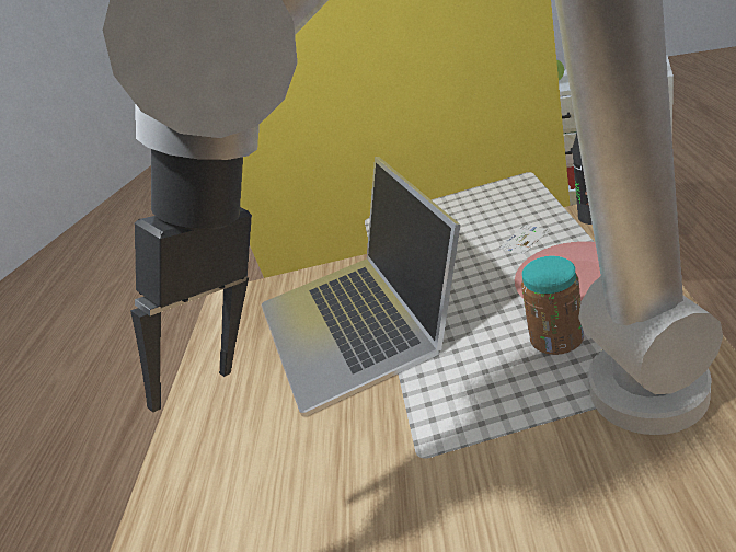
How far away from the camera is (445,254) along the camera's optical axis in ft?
2.68

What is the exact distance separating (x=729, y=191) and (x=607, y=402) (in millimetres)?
2198

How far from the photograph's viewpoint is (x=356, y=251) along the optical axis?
158.9cm

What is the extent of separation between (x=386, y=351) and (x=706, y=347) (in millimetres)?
437

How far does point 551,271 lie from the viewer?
2.512 feet

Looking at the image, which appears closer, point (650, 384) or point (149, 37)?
point (149, 37)

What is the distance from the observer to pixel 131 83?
347 millimetres

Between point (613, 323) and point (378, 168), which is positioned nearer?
point (613, 323)

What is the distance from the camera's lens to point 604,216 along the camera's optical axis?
1.819ft

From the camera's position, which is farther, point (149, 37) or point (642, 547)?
point (642, 547)

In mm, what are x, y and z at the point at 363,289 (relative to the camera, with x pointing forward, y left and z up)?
(1050, 8, -24)

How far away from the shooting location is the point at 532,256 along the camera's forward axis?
990 millimetres

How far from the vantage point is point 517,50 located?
1.31m

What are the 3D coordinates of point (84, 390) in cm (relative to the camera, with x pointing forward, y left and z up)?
(249.6, 113.3, -45.9)

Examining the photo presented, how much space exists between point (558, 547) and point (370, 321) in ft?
1.52

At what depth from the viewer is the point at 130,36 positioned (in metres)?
0.34

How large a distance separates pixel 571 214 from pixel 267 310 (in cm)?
58.3
